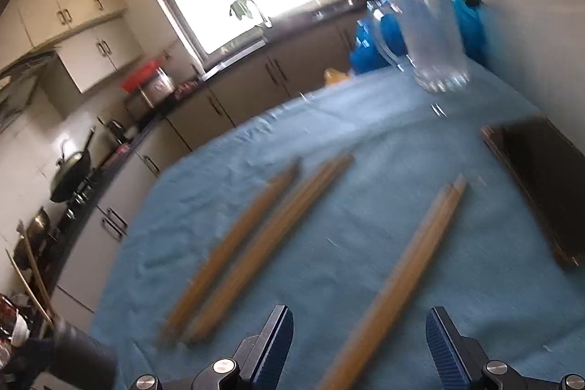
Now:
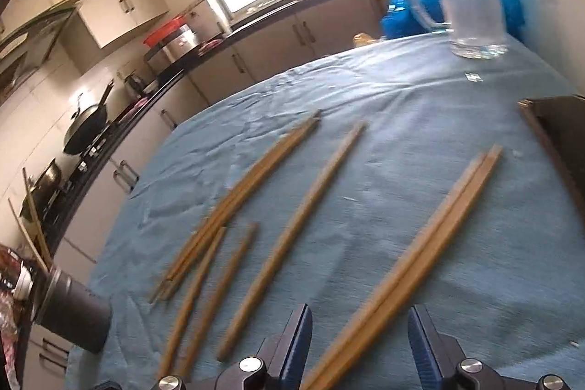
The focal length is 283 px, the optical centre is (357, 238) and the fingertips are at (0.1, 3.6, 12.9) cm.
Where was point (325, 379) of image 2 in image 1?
out of view
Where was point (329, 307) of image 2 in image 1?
[324, 341]
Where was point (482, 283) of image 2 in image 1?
[456, 304]
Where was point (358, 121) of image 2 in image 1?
[334, 163]
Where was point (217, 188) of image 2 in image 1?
[209, 238]
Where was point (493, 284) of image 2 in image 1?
[466, 304]
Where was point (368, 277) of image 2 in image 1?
[355, 311]
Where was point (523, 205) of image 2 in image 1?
[490, 229]
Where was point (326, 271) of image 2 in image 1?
[318, 310]
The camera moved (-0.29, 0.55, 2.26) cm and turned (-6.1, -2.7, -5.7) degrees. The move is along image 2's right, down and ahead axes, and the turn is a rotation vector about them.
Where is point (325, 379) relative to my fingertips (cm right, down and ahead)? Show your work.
In image 1: out of view, so can't triangulate
Depth by eye ~ 13.9 cm
Right of the camera ~ -1.8 cm
Down from the camera ~ 7.6 cm
Offset = (right, down, depth) - fingertips = (-1.8, 7.6, 13.9) - (0.1, 3.6, 12.9) = (-1.9, 4.0, 1.0) cm
Between the fingers? no
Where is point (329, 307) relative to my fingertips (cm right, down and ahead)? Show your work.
In image 1: (324, 341)
Lens distortion: small
Without the rotation = (324, 341) rotated by (6.1, 2.7, 5.7) degrees = (330, 305)
Disparity in y = 305 - 307 = -2 px, too small to triangulate
Depth by eye ~ 16.8 cm
Right of the camera = (x - centre x) * depth / focal length = (329 - 357) * 16.8 / 283 = -1.7 cm
Down from the camera = (y - centre y) * depth / focal length = (307 - 238) * 16.8 / 283 = 4.1 cm
Offset = (right, down, depth) - fingertips = (-1.7, 4.1, 16.8) - (0.1, 3.6, 12.9) = (-1.8, 0.5, 3.9) cm
Between the fingers? no
